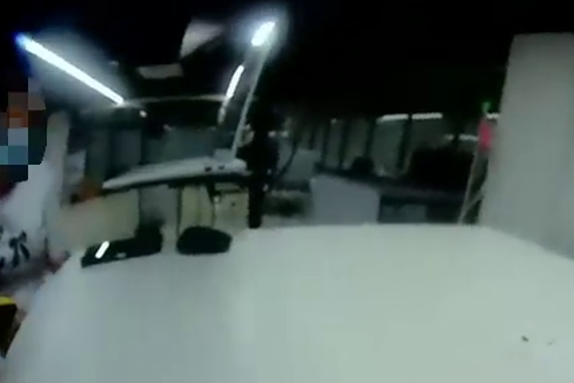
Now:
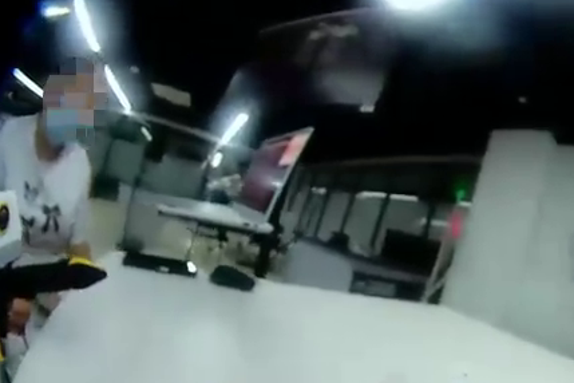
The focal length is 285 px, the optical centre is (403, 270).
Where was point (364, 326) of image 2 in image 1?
[377, 271]
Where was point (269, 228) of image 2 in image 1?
[240, 167]
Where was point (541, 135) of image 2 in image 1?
[567, 39]
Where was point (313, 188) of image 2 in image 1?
[331, 120]
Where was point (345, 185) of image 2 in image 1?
[363, 112]
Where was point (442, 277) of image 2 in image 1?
[477, 192]
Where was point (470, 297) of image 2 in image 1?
[507, 212]
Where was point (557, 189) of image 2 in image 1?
out of view
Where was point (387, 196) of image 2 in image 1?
[409, 116]
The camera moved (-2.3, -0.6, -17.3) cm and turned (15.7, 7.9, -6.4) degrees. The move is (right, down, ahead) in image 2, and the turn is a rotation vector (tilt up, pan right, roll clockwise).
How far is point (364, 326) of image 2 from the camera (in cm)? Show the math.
In image 1: (377, 271)
Lens distortion: small
Without the rotation = (377, 271) rotated by (-15.7, -7.9, 6.4) degrees = (330, 347)
Shift in x = 330 - 364 = -34 px
Pixels from centre = 330 - 403 = -73 px
Depth = (focal length × move right - pixels from centre × move ahead) / shift = (285 × (-2.3) - (-73) × (-17.3)) / (-34) = (-655.5 - 1262.9) / (-34) = -1918.4 / (-34) = 56.4 cm
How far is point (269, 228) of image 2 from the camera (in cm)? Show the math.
In image 1: (240, 167)
Lens distortion: too large to triangulate
Depth ≈ 58.6 cm
